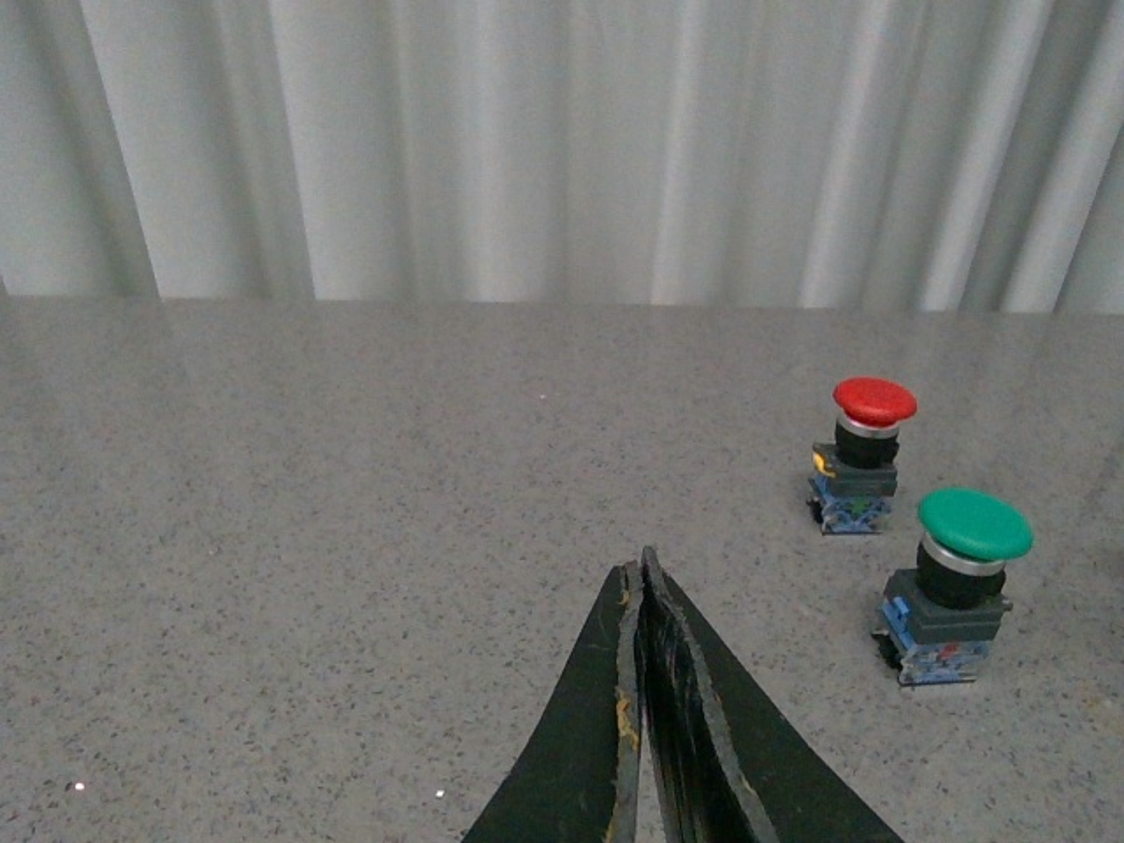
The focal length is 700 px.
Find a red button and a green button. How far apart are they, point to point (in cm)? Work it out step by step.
Red button: at (875, 403), depth ≈ 33.2 cm
Green button: at (980, 527), depth ≈ 25.2 cm
Gap across the image ≈ 4.9 cm
Depth gap = 33.2 − 25.2 = 8.0 cm
Total distance = √(gap across the image² + depth gap²) = √(4.9² + 8.0²) = 9.4 cm
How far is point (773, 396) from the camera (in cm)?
50.6
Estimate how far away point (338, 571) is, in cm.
34.0
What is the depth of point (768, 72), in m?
0.586
